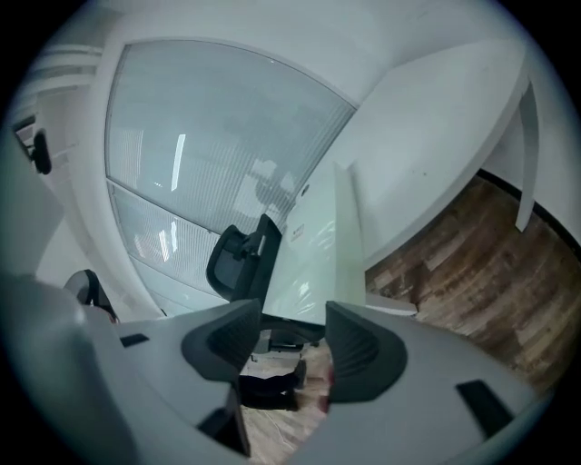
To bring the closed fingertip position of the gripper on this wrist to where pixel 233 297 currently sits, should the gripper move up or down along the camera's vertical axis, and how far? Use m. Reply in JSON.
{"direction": "down", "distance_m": 0.129}

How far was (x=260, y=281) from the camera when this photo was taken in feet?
1.528

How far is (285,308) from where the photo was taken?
20.7 centimetres

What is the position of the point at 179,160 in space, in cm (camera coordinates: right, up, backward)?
(-66.7, 42.5, -61.0)

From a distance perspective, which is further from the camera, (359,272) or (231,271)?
(231,271)

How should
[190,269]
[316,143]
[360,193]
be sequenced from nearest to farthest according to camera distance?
[360,193]
[316,143]
[190,269]

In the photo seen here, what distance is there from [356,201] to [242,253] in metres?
0.435

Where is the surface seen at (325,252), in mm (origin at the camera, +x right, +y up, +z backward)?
(44, -26, -180)

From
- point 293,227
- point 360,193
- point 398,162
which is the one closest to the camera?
point 398,162

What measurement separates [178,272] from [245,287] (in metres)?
1.481

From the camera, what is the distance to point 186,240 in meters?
0.970

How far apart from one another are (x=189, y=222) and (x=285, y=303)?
101.7 centimetres

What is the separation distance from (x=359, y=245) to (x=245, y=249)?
0.365 metres

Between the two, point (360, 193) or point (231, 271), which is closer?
point (360, 193)

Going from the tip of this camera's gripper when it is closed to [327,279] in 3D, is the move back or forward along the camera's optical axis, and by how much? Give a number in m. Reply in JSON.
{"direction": "forward", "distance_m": 0.047}

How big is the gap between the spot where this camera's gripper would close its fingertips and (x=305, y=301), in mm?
79

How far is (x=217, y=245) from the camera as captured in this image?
0.461 m

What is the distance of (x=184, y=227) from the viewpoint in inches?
35.16

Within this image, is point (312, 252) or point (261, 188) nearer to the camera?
point (312, 252)

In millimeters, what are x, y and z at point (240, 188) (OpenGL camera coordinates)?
(-306, 256, -743)

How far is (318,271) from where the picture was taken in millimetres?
177

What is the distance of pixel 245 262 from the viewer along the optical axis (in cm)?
41.9

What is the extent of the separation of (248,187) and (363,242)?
70.8cm

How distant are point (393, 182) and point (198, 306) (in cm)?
268.8

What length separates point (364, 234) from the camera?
206mm

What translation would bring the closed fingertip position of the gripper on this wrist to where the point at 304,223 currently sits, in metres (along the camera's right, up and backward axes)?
(0.032, 0.071, -0.181)

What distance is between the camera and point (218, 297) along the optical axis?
1555 millimetres
